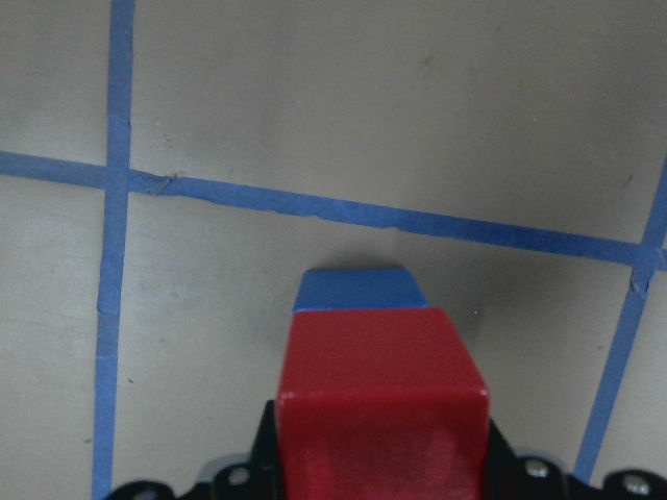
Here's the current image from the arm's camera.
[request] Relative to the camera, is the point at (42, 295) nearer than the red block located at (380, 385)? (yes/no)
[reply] No.
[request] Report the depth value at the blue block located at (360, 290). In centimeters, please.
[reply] 19.0
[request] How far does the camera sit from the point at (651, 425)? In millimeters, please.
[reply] 236
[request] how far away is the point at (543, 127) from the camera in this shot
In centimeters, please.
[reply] 20.5
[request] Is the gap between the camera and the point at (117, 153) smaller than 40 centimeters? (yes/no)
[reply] Yes.
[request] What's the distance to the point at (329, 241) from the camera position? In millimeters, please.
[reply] 216
